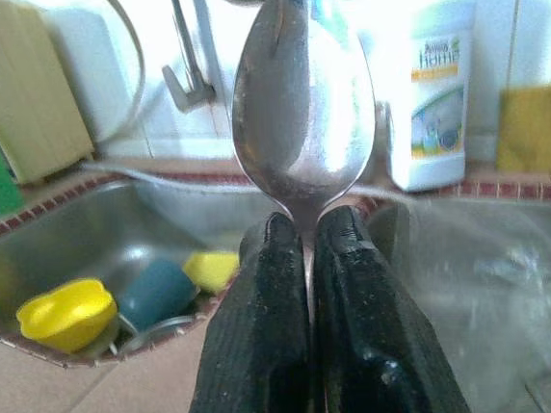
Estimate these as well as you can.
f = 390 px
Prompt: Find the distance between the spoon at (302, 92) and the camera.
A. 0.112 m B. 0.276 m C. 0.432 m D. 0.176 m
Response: A

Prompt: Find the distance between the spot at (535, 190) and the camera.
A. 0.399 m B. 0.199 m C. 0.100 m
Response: A

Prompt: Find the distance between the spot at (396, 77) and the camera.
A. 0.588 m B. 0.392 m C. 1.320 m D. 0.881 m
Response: B

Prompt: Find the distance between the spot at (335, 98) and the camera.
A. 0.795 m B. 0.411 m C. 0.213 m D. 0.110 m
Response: D

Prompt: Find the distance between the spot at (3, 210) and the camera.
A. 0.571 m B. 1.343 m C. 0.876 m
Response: A

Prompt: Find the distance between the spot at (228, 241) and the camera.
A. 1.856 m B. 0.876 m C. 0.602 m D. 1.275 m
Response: C

